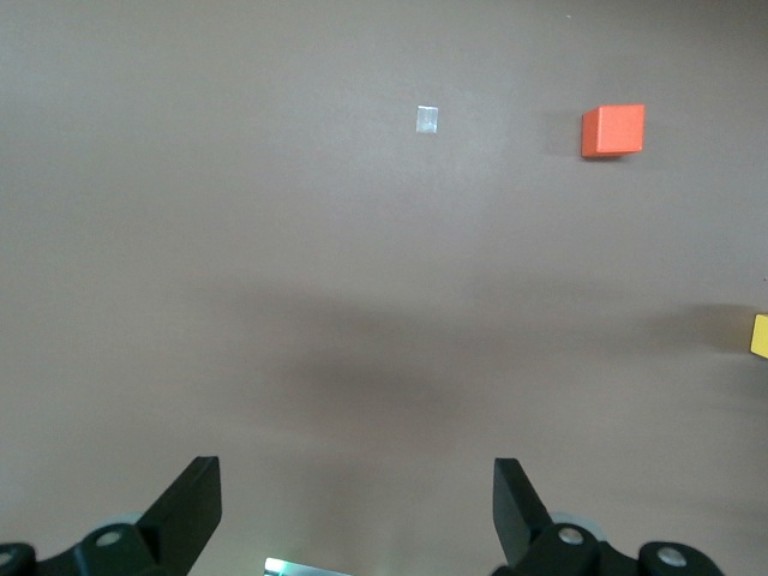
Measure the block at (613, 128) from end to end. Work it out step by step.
True size ≈ 5.3 cm
Edges: (613, 105), (613, 155)
Size in pixels = 155 − 105 = 50 px
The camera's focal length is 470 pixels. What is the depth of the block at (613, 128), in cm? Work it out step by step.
Depth = focal length × true size ÷ size in pixels = 470 × 5.3 ÷ 50 = 49.8 cm
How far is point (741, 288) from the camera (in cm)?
57.6
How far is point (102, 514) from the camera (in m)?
0.673
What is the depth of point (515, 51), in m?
0.536
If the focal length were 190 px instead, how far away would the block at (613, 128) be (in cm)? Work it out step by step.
Depth = focal length × true size ÷ size in pixels = 190 × 5.3 ÷ 50 = 20.1 cm
